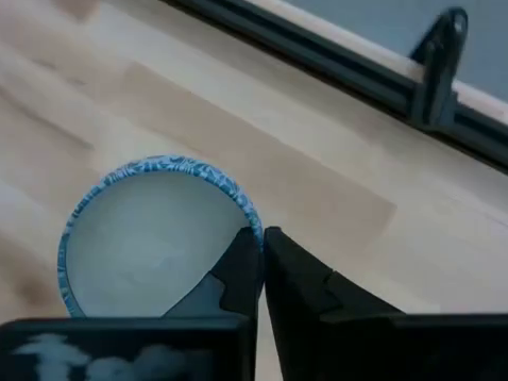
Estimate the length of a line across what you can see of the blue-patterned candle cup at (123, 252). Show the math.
Physical span ≈ 5.8 cm
Opposite edges: (62, 295), (230, 178)
Span in pixels = √((230 − 62)² + (295 − 178)²) = 205 px
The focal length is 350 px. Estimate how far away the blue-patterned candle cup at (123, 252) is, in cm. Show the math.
Distance from the camera = focal length × physical span / span in pixels = 350 × 5.8 / 205 = 9.9 cm
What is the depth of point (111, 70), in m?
0.273
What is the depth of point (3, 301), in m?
0.252
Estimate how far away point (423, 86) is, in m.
0.216
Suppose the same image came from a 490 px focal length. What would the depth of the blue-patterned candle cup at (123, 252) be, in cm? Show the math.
Distance from the camera = focal length × physical span / span in pixels = 490 × 5.8 / 205 = 13.9 cm
